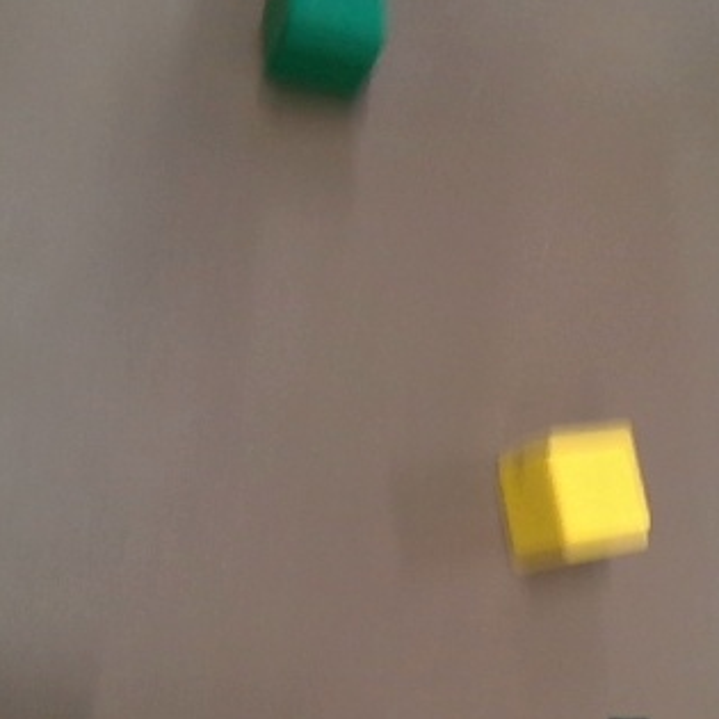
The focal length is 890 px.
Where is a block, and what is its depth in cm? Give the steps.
Pixel: (571, 487)
Edges: (505, 507), (642, 482)
Size in pixels = sqrt((642 - 505)^2 + (507 - 482)^2) = 139 px
Actual size: about 6.7 cm
Depth = focal length * actual size / size in pixels = 890 * 6.7 / 139 = 42.9 cm
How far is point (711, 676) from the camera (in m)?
0.466
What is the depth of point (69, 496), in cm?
36.0
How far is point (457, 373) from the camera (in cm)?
45.0
